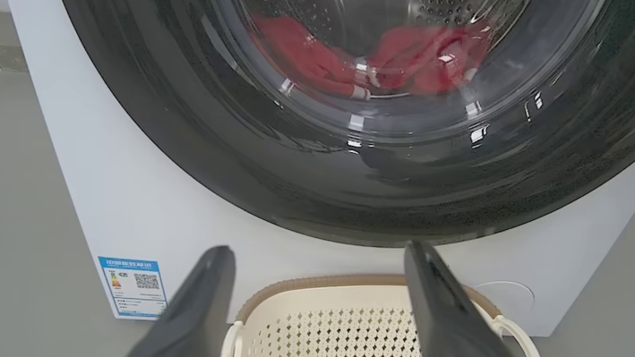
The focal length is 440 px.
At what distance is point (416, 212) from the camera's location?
375 mm

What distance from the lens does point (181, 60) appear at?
316 millimetres

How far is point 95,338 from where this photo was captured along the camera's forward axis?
0.534 m

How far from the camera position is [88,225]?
442 millimetres

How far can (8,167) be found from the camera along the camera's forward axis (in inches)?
30.83

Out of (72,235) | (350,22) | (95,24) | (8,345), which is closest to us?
(95,24)

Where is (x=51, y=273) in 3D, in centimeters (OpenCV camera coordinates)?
(-36.4, 13.1, 60.9)

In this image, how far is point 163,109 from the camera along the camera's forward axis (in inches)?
12.79

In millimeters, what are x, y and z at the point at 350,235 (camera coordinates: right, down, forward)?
(30, 52, 395)

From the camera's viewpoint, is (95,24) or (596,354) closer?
(95,24)

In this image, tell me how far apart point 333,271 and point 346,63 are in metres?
0.222

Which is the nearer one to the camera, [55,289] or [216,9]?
[216,9]

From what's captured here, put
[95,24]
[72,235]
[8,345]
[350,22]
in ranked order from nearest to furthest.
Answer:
[95,24], [350,22], [8,345], [72,235]

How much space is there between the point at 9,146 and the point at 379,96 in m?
0.756

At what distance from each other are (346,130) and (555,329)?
1.420ft

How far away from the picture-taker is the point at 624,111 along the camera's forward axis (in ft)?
1.015

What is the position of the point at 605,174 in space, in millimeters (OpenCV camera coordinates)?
(228, -3, 338)

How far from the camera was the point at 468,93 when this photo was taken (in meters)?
0.386

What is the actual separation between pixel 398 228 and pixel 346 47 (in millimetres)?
174

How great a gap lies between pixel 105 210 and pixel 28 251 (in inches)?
11.90

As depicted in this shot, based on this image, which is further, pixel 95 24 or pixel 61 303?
pixel 61 303

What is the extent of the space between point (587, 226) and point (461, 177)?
0.591ft

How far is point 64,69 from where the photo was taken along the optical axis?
1.113ft
